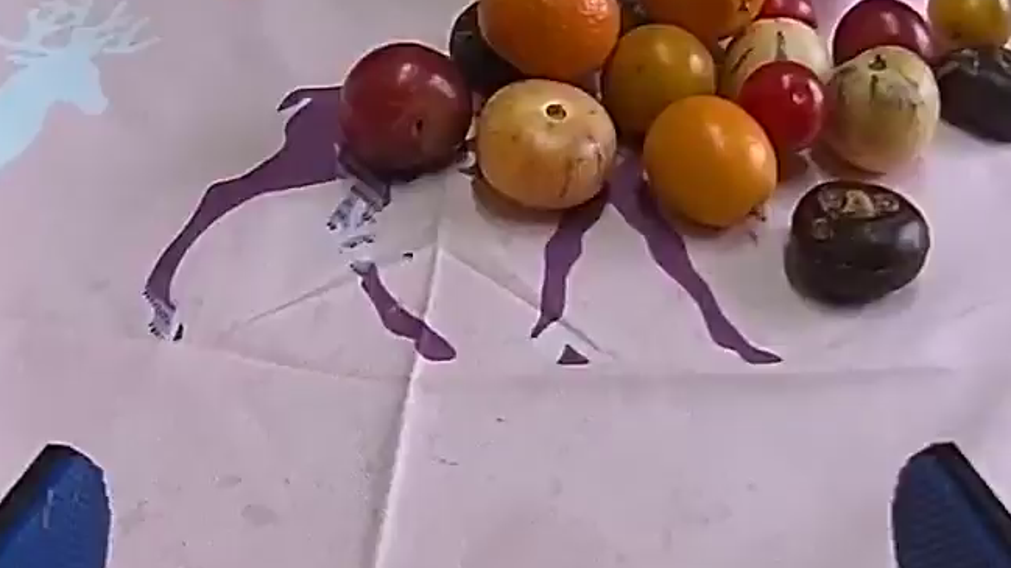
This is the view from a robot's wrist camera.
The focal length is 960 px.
Estimate the red round fruit at column 404, row 101's real width, not how big it looks in the image. [millimeters] 41 mm
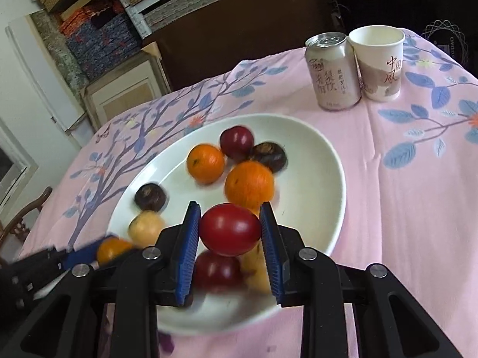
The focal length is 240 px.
Estimate the orange at column 206, row 159's real width, not how big it looks in the image. [millimeters] 42 mm
